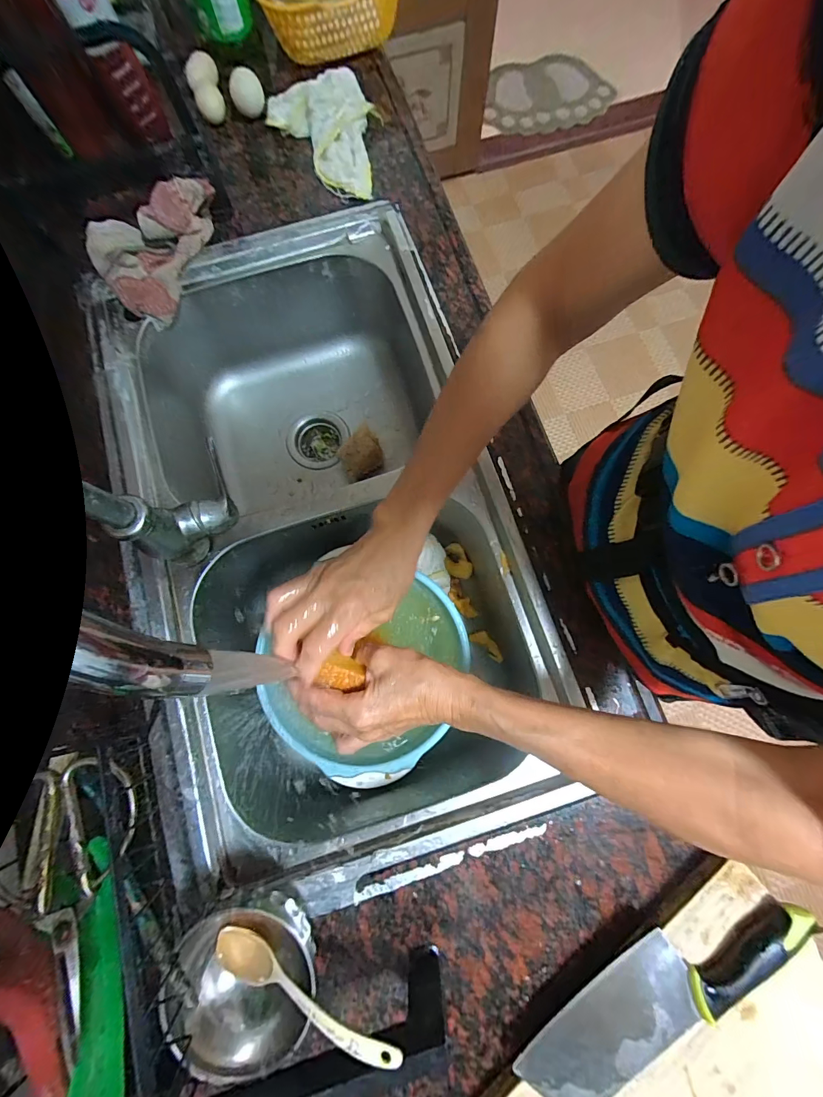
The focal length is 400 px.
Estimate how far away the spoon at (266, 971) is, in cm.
32.8
